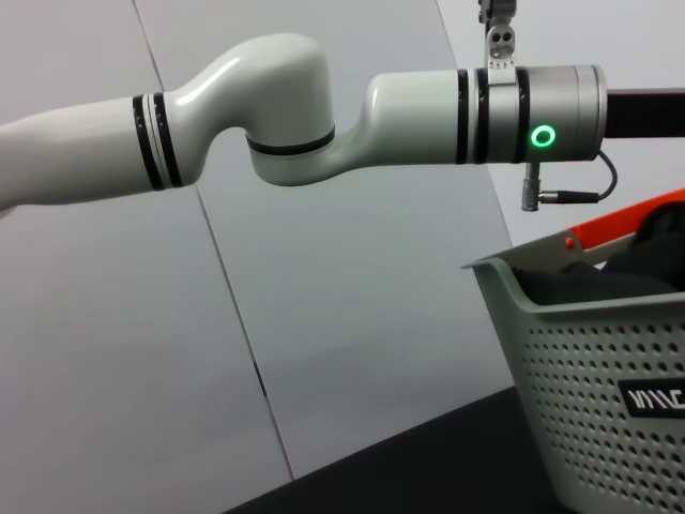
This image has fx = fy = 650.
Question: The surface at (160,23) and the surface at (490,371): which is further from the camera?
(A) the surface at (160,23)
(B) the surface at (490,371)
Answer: B

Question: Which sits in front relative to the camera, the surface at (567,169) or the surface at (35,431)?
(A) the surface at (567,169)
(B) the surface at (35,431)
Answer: B

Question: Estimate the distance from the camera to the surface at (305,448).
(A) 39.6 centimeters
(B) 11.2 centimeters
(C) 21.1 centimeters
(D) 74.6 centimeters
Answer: D

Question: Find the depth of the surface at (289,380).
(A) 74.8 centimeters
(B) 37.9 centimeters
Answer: A

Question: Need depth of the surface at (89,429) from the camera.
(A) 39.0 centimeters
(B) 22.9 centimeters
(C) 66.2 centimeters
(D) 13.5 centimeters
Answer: C

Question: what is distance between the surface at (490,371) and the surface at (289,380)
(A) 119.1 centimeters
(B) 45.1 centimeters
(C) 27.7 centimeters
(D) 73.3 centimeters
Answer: C

